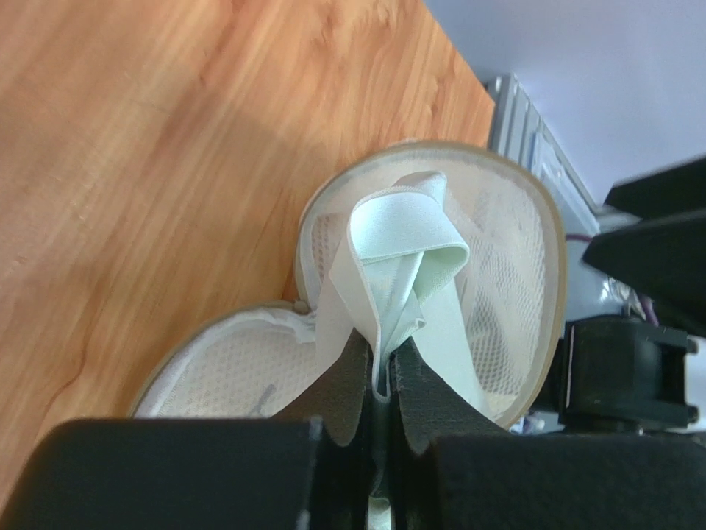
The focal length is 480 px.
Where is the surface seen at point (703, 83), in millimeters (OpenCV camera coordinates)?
(356, -185, 459)

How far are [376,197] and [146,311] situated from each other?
14.3 centimetres

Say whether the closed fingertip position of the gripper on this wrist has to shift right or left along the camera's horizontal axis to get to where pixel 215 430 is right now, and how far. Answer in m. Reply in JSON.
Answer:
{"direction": "left", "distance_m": 0.019}

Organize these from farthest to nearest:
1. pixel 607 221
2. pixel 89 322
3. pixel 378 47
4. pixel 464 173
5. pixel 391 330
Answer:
pixel 607 221, pixel 378 47, pixel 89 322, pixel 464 173, pixel 391 330

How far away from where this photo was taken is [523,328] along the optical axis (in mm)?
174

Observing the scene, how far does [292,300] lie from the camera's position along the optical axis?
27.4 cm

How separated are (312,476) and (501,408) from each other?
0.16 metres

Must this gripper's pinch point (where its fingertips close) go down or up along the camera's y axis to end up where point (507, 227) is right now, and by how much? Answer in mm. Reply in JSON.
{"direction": "up", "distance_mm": 35}

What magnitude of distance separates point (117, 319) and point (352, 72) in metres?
0.22

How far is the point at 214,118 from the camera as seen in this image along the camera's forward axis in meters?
0.25

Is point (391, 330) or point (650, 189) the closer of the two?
point (391, 330)

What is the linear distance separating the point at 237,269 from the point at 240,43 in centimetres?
12.4

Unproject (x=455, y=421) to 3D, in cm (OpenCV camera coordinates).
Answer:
(1.6, 2.5, 7.4)

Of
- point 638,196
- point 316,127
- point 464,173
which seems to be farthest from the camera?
point 316,127

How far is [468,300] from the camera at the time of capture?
0.573ft

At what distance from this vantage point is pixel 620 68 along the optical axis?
47.1 centimetres

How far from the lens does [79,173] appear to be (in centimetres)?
20.4

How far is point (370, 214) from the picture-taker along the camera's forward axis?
11.9 centimetres

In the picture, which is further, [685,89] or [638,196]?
[685,89]

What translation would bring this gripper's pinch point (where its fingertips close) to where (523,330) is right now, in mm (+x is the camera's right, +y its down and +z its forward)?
(54, 4, 25)

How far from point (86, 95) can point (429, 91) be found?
10.42 inches

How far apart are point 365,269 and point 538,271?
9.0 cm

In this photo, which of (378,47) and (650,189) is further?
(378,47)

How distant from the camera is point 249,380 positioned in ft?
0.81

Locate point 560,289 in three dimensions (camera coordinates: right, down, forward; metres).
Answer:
(0.078, 0.009, 0.175)

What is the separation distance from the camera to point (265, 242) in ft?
0.88

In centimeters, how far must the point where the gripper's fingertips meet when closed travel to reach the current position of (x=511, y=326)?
5.6
